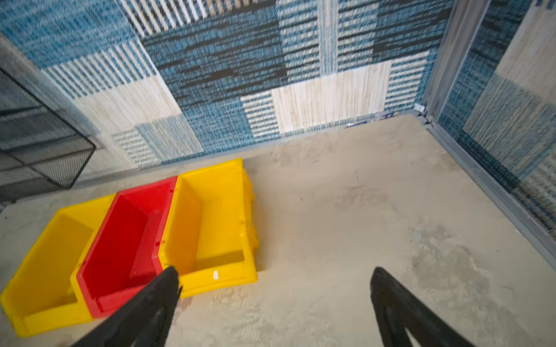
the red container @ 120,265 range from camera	32.4 cm.
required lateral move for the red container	Left.
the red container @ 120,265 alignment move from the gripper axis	25.8 cm to the left, then 18.7 cm down.
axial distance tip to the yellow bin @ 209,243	18.8 cm.
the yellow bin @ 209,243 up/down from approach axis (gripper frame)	16.8 cm down.
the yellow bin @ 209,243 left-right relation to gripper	Left.
